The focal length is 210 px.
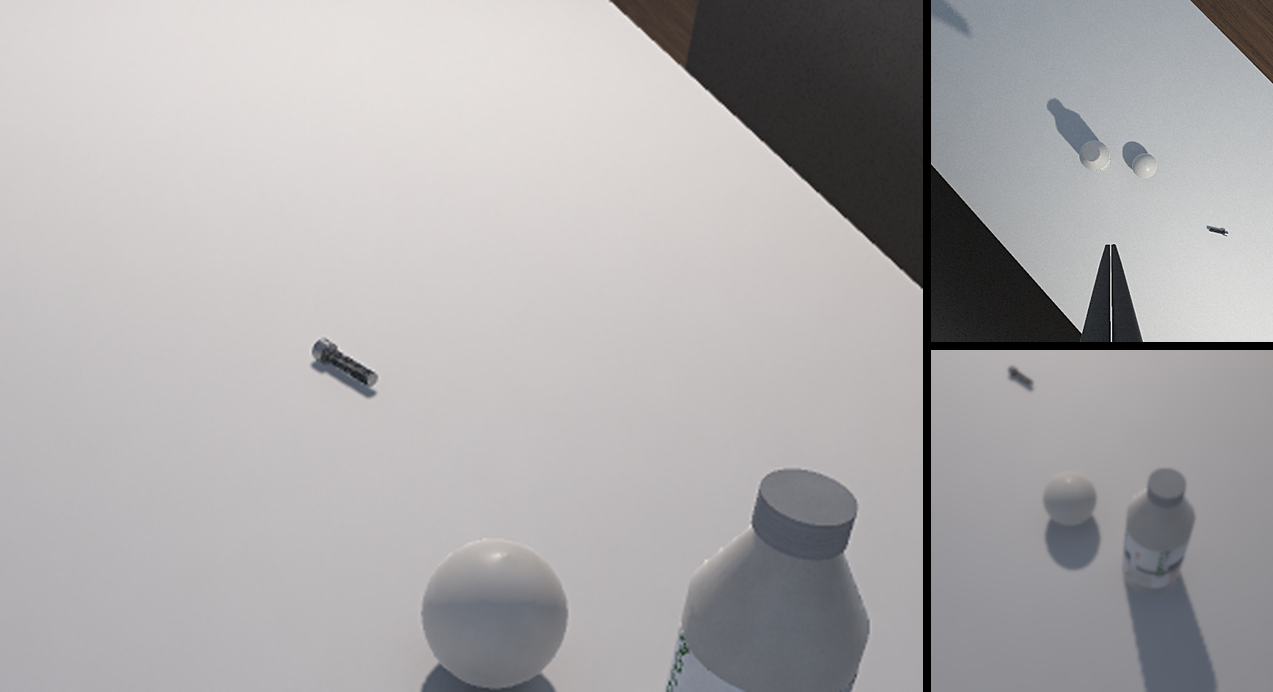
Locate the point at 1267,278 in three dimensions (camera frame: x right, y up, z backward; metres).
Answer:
(0.389, -0.252, -0.456)

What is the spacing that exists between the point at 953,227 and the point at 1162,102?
0.679 metres

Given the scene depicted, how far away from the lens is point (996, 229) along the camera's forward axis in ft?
1.701

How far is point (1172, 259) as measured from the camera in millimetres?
478

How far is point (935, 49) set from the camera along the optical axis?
54.7 centimetres

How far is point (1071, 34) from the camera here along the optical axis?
0.516m

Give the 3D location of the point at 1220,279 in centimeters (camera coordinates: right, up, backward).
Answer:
(28.1, -25.5, -46.6)

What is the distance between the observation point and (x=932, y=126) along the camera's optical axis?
541 mm

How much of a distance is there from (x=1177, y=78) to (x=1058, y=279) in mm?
563

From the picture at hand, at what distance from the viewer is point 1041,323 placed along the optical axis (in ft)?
1.995

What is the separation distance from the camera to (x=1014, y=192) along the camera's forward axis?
517mm

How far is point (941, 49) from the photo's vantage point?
545 millimetres

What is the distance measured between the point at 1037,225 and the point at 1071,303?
0.663 feet

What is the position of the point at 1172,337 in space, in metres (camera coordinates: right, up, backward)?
(0.167, -0.390, -0.473)

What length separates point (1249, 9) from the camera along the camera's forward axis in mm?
1255
